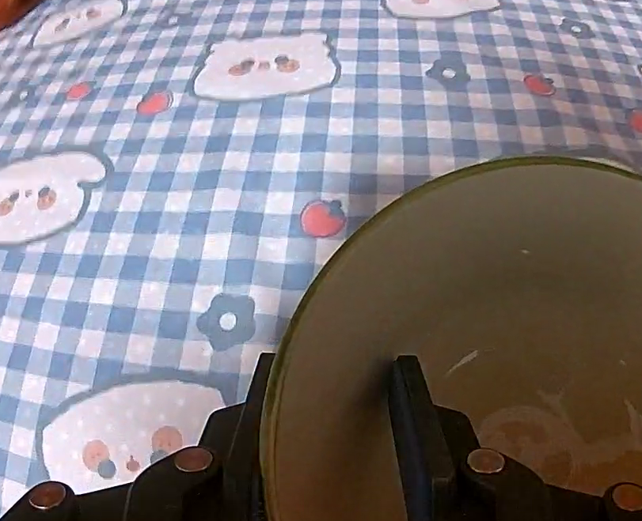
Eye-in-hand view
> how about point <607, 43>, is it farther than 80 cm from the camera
No
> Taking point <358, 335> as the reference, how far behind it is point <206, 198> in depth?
Point <206, 198> is farther from the camera than point <358, 335> by 15.7 cm.
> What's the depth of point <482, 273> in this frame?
Along the camera's viewing axis, point <482, 273> is 12.2 cm out.
